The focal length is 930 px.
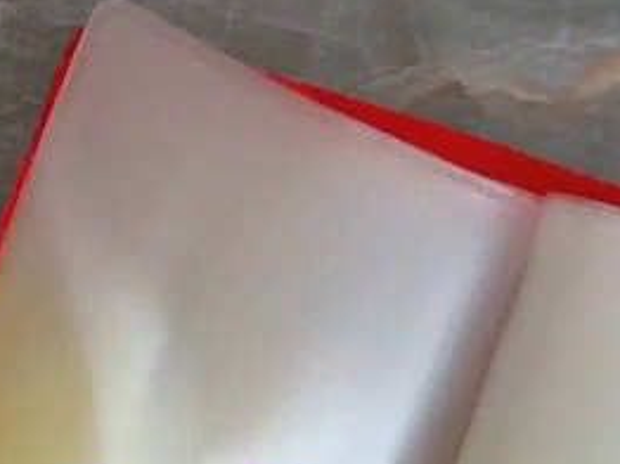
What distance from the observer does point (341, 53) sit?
5.36 inches

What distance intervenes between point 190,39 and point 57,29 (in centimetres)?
2.5

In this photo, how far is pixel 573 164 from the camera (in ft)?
0.415

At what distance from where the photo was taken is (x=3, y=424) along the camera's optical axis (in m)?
0.096

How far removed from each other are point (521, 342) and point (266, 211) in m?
0.038

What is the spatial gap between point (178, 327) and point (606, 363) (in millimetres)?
56

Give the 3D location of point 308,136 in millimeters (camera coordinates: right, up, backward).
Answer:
(0, 14, -132)

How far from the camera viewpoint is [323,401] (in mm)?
126

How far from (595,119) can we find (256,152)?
0.046 meters

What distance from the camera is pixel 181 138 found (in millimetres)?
138

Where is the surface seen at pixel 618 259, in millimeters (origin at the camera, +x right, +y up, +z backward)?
(36, -3, -115)

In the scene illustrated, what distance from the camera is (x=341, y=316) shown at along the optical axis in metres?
0.127

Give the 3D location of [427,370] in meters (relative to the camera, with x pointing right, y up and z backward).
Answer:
(0.015, -0.018, -0.124)

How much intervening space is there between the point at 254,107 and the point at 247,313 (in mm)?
30

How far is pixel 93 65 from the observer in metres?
0.143

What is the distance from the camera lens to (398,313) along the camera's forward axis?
4.92 inches

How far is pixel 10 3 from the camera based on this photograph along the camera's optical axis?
0.152 m
